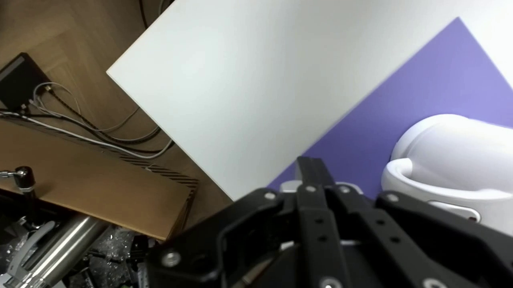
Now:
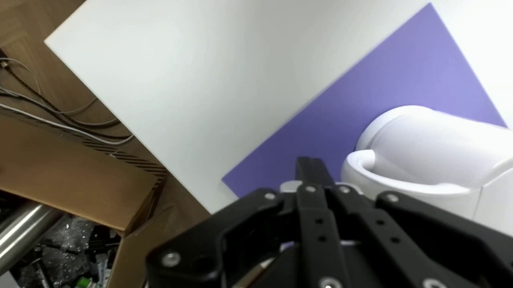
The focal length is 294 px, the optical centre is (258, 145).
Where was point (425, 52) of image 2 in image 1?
[455, 63]
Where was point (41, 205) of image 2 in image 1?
[88, 216]
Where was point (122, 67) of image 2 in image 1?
[173, 91]
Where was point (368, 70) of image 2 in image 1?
[401, 82]
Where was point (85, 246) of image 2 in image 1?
[127, 255]
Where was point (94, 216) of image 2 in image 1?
[136, 226]
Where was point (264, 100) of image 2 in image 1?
[302, 115]
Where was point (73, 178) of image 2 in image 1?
[116, 191]
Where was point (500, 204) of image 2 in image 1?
out of view
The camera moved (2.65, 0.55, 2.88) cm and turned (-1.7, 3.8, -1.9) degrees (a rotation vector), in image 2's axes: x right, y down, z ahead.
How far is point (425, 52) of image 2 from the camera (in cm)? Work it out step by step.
Match in image 1: (455, 63)
Lens distortion: small
Corrected for the turn = (455, 63) rotated by (1.7, -3.8, 1.9) degrees = (432, 63)
Shift in y = 63 − 52 = 11 px
Pixels from centre = 63 − 145 = -82 px
Depth = (focal length × move down − pixels from centre × move ahead) ÷ shift = (294 × 0.55 − (-82) × 2.88) ÷ 11 = (161.7 − (-236.16)) ÷ 11 = 397.86 ÷ 11 = 36.2 cm
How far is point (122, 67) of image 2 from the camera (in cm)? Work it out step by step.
Match in image 1: (173, 91)
Lens distortion: small
Corrected for the turn = (173, 91) rotated by (1.7, -3.8, 1.9) degrees = (153, 77)
Shift in x = 153 − 122 = 31 px
Pixels from centre = 153 − 258 = -105 px
Depth = (focal length × move right − pixels from centre × move ahead) ÷ shift = (294 × 2.65 − (-105) × 2.88) ÷ 31 = (779.1 − (-302.4)) ÷ 31 = 1081.5 ÷ 31 = 34.9 cm
